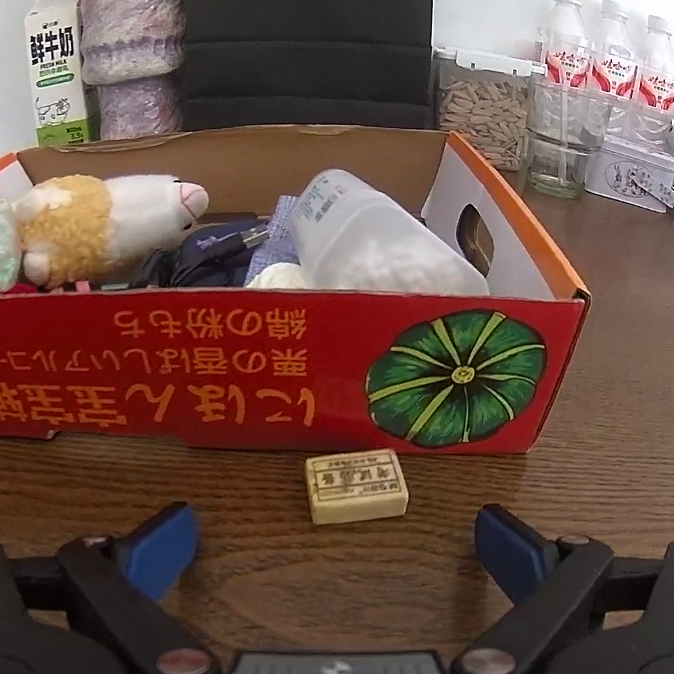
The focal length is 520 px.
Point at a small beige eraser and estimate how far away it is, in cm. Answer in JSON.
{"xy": [346, 486], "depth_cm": 16.4}
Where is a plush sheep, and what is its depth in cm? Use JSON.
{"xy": [83, 228], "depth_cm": 22.7}
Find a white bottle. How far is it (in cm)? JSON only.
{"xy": [656, 90], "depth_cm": 44.5}
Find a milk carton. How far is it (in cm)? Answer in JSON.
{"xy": [60, 106], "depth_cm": 49.5}
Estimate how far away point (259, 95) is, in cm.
46.8
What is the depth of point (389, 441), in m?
0.183
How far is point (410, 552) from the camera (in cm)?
15.9
